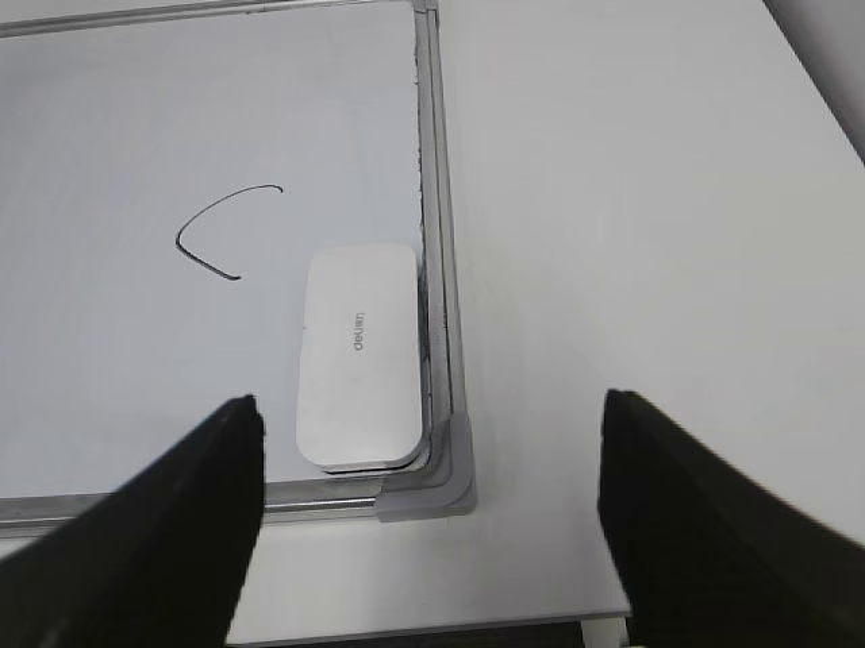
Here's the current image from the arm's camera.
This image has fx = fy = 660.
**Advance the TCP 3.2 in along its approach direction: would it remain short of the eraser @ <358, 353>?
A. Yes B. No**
A.

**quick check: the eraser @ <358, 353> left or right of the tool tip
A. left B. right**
A.

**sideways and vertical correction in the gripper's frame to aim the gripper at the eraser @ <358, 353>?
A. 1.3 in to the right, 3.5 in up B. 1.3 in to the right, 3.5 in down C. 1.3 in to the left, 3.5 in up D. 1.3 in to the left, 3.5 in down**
D.

